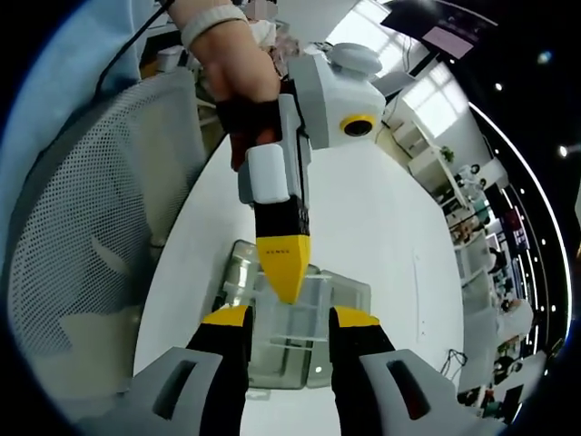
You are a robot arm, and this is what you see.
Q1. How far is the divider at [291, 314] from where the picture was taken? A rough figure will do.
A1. 24 cm

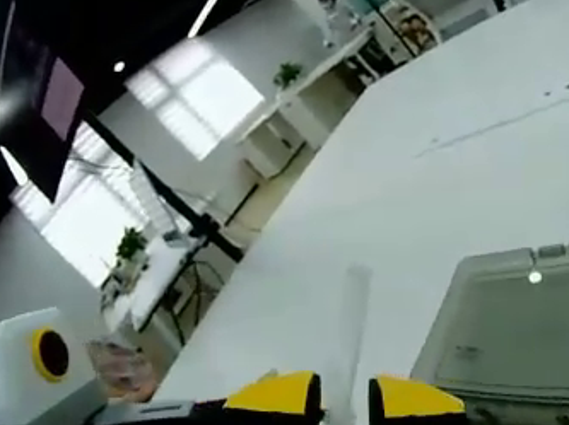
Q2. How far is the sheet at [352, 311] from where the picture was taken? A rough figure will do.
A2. 39 cm

